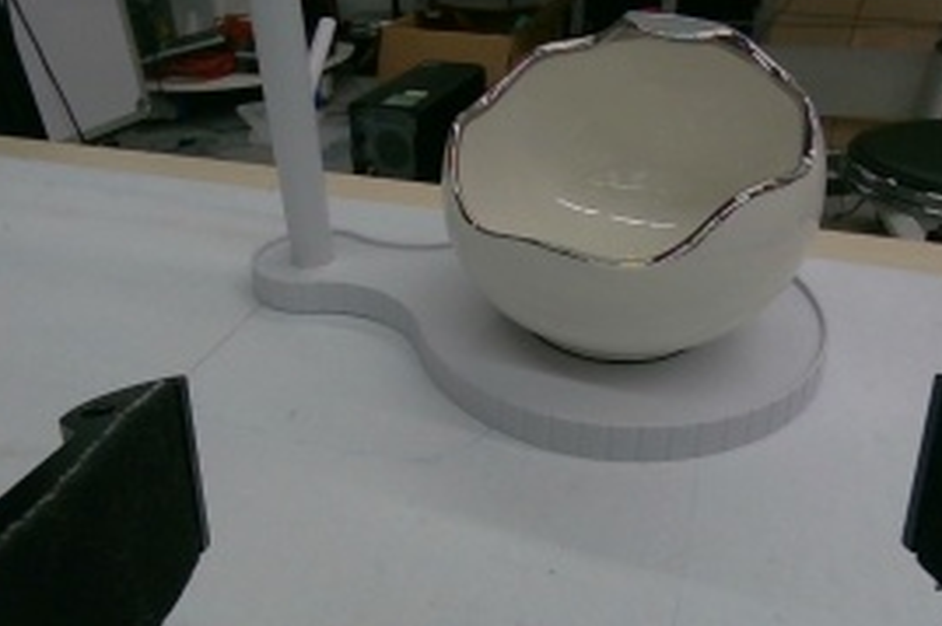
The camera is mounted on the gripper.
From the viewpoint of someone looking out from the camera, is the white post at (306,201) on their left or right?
left
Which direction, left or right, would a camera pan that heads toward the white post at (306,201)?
left
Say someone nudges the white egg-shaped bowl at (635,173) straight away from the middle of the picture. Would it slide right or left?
right
